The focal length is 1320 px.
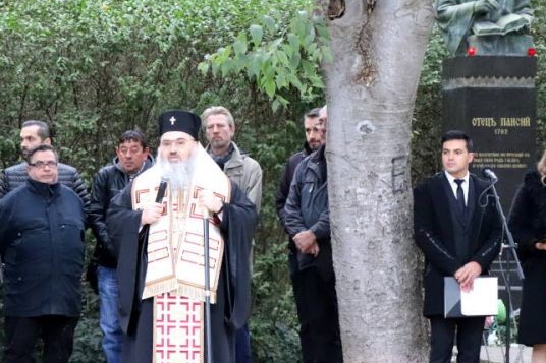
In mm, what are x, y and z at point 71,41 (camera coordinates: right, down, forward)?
(-1847, -1290, 12051)

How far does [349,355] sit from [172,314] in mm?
1814

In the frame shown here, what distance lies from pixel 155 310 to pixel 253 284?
175 inches

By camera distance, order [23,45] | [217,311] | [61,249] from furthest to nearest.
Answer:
1. [23,45]
2. [61,249]
3. [217,311]

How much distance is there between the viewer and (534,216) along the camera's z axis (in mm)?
9058

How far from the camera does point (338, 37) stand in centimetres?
937

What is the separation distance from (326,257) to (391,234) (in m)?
0.98

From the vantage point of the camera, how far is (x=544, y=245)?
8927 millimetres

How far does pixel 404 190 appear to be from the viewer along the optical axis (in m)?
9.41

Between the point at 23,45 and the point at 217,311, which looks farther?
the point at 23,45

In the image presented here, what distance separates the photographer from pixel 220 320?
26.8 ft

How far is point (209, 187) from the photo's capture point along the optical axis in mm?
8189

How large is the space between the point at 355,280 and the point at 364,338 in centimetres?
41

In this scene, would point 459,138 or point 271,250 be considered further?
point 271,250

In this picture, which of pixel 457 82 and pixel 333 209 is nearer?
pixel 333 209

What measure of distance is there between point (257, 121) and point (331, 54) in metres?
3.53

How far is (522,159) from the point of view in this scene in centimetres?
1312

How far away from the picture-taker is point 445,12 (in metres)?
13.4

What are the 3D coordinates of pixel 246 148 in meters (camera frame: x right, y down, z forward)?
(-0.26, -0.31, 12.67)

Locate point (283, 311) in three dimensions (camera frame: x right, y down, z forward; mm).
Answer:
(105, 1278, 12925)

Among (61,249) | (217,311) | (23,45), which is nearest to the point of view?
(217,311)

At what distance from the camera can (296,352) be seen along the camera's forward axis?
41.2 feet

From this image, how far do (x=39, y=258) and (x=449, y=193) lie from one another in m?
3.20
